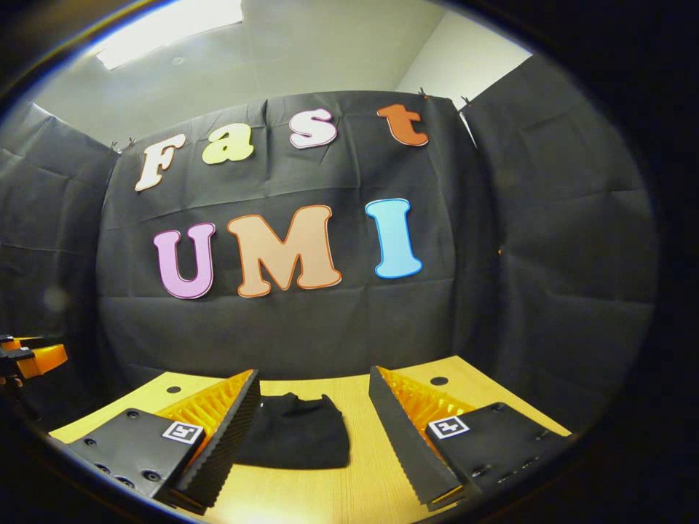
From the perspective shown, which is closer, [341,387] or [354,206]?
[341,387]

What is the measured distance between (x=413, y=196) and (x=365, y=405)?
30.32 inches

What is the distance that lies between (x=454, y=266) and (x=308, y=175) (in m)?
0.622

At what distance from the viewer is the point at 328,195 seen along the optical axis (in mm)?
790

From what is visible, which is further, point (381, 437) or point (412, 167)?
point (412, 167)

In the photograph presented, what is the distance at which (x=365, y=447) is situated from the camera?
0.350 metres

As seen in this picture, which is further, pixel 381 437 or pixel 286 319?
pixel 286 319

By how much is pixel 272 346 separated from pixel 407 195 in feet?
2.468

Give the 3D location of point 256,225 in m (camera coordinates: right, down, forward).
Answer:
(-0.305, -0.147, 0.757)

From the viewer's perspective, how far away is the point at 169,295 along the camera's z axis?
695mm

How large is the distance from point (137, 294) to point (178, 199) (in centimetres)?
47.8

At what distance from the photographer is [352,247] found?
2.544 feet

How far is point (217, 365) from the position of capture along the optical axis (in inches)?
27.03

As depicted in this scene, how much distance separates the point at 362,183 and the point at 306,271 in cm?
40.0

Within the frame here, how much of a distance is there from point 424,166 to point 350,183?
312 mm

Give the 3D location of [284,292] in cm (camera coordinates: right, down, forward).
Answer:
(-20.6, 11.0, 74.1)

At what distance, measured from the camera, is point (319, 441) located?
36.2 cm

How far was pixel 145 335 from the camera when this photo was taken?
664mm

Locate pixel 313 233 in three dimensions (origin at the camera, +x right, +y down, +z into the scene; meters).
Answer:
(-0.114, -0.108, 0.769)

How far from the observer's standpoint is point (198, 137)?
0.781 m

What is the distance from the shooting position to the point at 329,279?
0.757 meters
